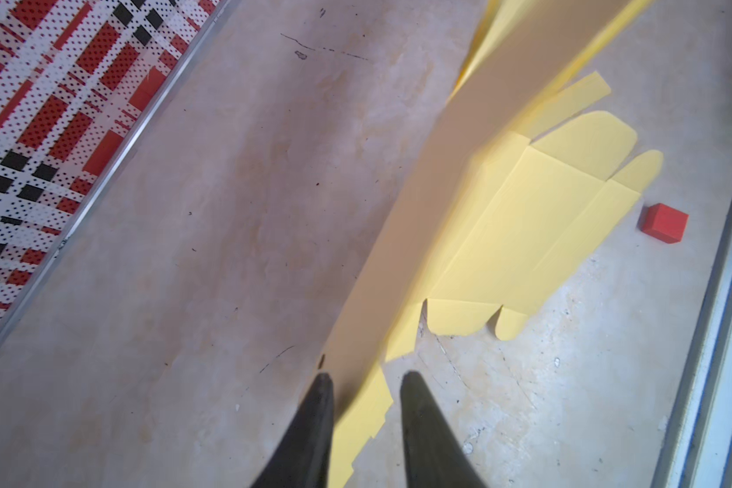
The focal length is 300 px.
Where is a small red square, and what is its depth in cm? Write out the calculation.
Location: (666, 220)
Opposite edges: (658, 238), (671, 207)
Span in the image = sqrt((671 - 658)**2 + (238 - 207)**2) = 34 px
True span ~ 3.5 cm
Depth = focal length * true span / span in the image = 300 * 3.5 / 34 = 30.9 cm
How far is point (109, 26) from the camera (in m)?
0.400
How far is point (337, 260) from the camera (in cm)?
35.9
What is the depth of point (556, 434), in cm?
29.4
